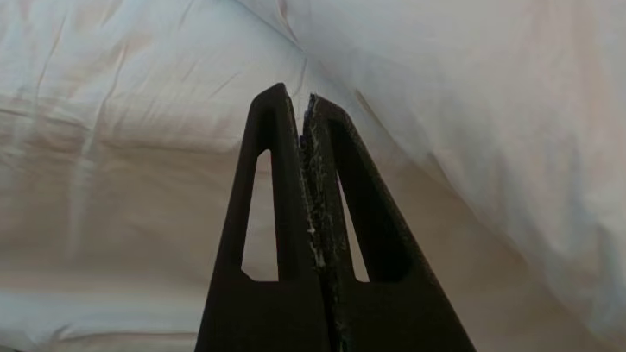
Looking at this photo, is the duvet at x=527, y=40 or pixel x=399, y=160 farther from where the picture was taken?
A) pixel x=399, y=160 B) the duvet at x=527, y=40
A)
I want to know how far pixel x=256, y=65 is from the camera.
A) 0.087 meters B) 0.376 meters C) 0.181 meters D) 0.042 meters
B)
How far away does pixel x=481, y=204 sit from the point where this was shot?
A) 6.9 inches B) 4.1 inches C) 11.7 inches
C)
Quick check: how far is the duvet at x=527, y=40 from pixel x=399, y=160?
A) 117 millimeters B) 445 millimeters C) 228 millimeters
A)
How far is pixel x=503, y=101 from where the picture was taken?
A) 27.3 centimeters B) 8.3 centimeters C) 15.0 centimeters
A)
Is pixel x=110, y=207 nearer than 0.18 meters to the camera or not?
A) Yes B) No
B)
